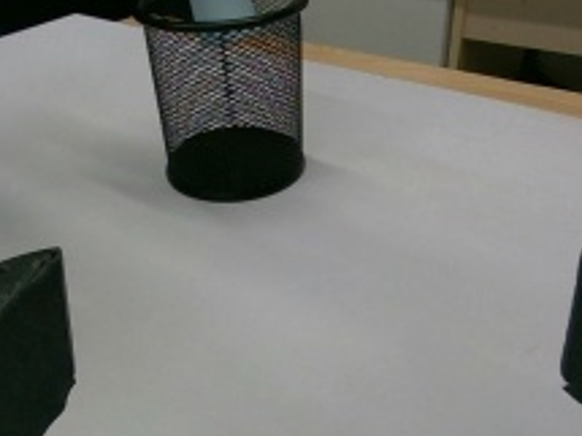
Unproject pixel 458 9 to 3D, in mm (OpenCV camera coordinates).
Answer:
(407, -507, 1462)

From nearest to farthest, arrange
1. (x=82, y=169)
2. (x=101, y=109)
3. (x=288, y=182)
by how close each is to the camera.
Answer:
(x=288, y=182), (x=82, y=169), (x=101, y=109)

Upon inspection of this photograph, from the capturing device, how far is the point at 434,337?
0.766 ft

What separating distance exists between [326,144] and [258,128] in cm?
8.1

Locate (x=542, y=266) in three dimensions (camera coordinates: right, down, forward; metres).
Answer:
(0.113, 0.022, 0.267)

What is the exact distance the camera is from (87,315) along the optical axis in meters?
0.25

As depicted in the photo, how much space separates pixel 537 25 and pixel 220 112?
131.7 centimetres

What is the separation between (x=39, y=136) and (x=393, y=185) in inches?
9.66

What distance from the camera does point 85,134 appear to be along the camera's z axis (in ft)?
1.33

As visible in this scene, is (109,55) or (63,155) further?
(109,55)

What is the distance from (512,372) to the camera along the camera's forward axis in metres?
0.22

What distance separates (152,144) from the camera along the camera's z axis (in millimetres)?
385

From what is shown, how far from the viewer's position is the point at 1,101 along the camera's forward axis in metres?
0.46

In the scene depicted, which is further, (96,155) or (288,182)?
(96,155)

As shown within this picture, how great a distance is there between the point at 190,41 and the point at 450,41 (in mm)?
1348

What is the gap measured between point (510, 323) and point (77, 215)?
0.22 metres

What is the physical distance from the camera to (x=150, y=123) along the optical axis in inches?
16.37

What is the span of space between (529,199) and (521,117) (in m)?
0.11

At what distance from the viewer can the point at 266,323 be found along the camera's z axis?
0.24 meters

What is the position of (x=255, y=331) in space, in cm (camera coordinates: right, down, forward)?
(-1.5, 4.7, 23.9)

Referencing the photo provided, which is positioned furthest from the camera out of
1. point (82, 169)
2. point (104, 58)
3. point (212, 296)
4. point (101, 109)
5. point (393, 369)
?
point (104, 58)

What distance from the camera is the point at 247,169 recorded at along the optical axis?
31.6 centimetres

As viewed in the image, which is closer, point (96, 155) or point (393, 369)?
point (393, 369)
